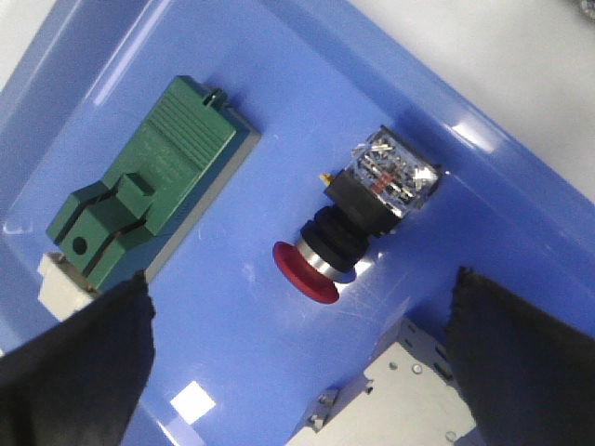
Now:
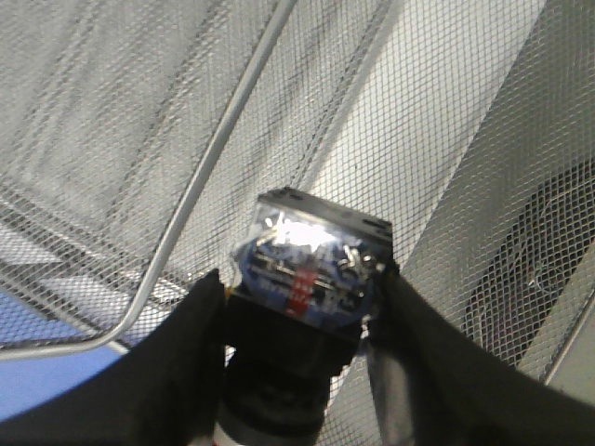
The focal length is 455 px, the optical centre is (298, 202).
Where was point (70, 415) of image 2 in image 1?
on the gripper
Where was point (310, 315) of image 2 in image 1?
moved
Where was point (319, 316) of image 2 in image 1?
moved
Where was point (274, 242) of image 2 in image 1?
moved
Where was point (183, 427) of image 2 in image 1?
on the gripper
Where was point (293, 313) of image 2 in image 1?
moved
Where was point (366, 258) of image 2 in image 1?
moved
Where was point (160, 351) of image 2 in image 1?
on the gripper
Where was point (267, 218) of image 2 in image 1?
moved
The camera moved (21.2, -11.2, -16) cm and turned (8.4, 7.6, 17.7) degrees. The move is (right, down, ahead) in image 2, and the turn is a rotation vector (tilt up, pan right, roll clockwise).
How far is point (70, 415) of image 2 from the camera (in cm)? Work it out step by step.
Match in image 1: it moves with the camera, so can't triangulate
Depth ≈ 6.1 cm
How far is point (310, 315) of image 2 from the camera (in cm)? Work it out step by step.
Match in image 1: it moved, so can't triangulate
Depth ≈ 10.5 cm
